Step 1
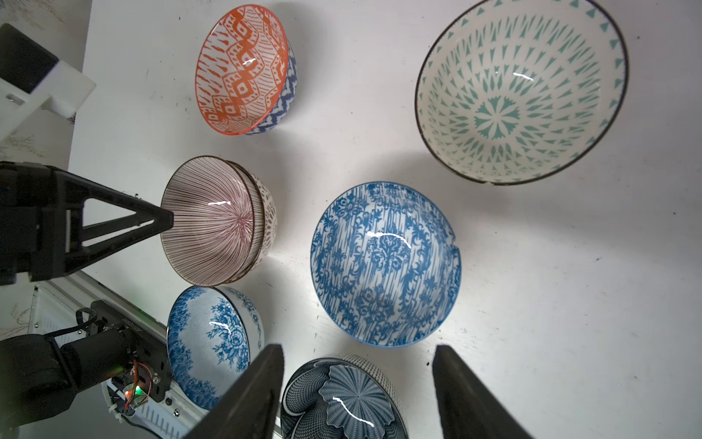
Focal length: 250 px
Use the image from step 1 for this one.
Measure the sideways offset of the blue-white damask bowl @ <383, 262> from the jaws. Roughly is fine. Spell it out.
Right: three centimetres.
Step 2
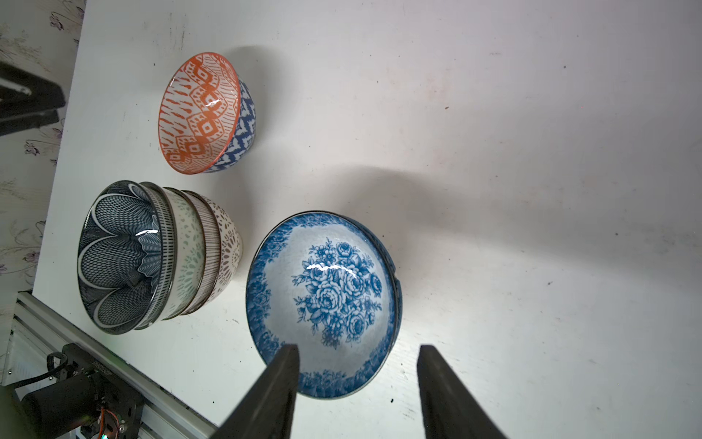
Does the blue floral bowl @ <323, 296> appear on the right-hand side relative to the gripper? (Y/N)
N.
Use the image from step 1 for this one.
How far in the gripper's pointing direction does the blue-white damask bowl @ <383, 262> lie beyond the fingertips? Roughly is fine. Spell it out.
Thirteen centimetres.
